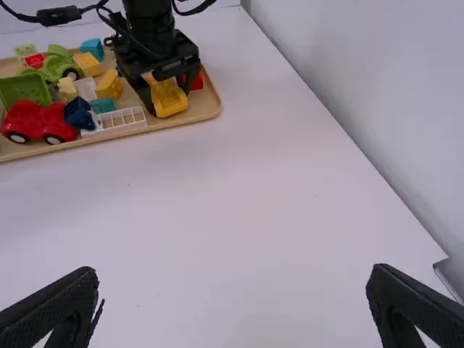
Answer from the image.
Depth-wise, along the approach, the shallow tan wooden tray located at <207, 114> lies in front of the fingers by 39 cm.
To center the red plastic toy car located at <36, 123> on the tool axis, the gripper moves 28 cm to the left and 3 cm down.
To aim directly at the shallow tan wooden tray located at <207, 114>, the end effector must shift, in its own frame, down.
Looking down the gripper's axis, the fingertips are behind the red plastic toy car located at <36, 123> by 32 cm.
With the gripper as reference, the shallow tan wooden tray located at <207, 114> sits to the left.
